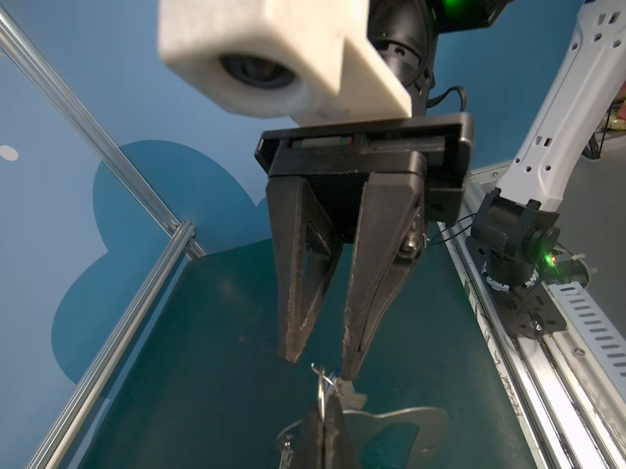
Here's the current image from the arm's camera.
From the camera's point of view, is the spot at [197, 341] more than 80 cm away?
no
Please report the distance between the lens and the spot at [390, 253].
10.6 cm
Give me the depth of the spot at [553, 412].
28.1 cm
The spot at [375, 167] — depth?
11.2 cm
